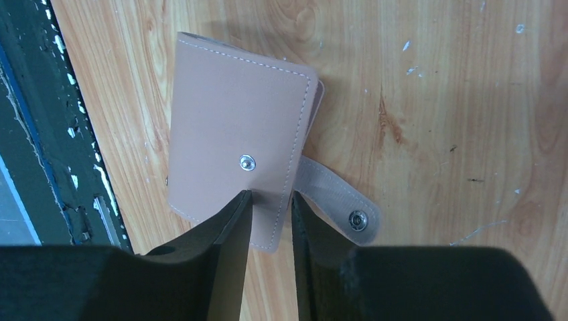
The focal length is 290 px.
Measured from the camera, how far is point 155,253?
0.243ft

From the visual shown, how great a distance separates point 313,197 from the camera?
0.16 m

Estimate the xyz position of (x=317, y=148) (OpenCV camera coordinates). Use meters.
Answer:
(0.019, -0.005, 0.155)

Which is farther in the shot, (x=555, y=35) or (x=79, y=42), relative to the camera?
(x=79, y=42)

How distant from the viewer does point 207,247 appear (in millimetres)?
75

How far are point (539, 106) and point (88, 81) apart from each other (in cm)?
25.2

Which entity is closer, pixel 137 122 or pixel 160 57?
pixel 160 57

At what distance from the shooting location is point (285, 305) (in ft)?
0.67

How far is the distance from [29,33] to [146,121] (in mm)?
106

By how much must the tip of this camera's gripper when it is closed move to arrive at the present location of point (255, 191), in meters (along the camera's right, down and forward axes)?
(-0.008, -0.002, 0.001)

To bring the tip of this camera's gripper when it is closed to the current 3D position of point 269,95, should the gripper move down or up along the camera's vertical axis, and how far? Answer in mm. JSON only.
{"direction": "up", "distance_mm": 48}

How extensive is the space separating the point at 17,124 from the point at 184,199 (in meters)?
0.18

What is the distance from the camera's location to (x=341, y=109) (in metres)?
0.14

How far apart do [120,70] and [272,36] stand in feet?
0.35

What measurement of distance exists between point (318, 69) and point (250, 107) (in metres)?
0.04

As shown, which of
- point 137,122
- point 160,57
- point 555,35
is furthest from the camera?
point 137,122

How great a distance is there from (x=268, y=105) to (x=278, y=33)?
0.04 meters

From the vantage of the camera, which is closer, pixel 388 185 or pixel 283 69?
pixel 283 69

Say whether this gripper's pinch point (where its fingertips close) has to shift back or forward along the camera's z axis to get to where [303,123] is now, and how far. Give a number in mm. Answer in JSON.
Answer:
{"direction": "back", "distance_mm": 19}

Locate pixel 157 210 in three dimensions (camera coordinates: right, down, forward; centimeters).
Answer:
(-9.3, 3.9, 21.5)

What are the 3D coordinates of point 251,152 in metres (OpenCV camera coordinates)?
(-0.015, -0.003, 0.143)

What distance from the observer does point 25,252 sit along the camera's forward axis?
33 mm

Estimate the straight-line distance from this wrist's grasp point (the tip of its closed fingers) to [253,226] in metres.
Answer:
0.02

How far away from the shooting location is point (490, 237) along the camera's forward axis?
0.459 ft

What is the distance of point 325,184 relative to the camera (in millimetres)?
157

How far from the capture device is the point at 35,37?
0.651 feet

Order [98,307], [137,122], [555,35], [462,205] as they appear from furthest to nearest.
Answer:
[137,122] → [462,205] → [555,35] → [98,307]
